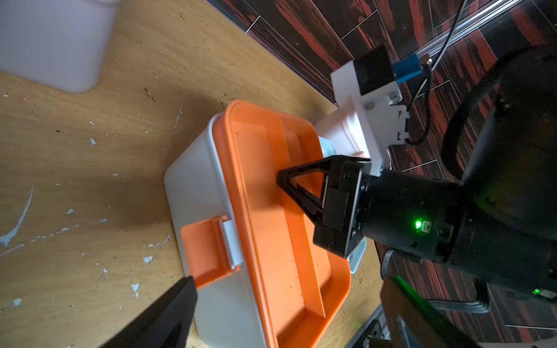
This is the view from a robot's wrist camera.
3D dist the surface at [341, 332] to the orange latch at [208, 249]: 43 cm
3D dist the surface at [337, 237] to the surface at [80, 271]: 23 cm
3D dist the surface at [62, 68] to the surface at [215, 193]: 18 cm
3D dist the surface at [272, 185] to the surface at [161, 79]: 23 cm
